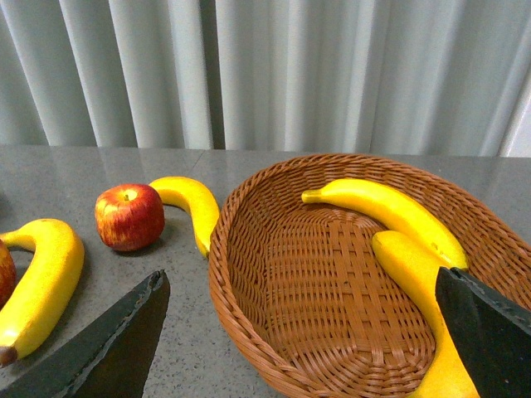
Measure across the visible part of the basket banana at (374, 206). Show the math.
Actual span ≈ 15.7 cm
Edge pixels: (325, 185), (459, 243)
Span in the image = √((459 - 325)² + (243 - 185)²) = 146 px
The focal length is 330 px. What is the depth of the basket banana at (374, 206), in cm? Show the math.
Distance = focal length × actual span / span in the image = 330 × 15.7 / 146 = 35.5 cm
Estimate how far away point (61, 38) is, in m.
0.579
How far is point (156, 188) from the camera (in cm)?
43.6
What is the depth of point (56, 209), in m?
0.443
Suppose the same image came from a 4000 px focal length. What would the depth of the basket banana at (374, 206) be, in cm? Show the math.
Distance = focal length × actual span / span in the image = 4000 × 15.7 / 146 = 430.1 cm
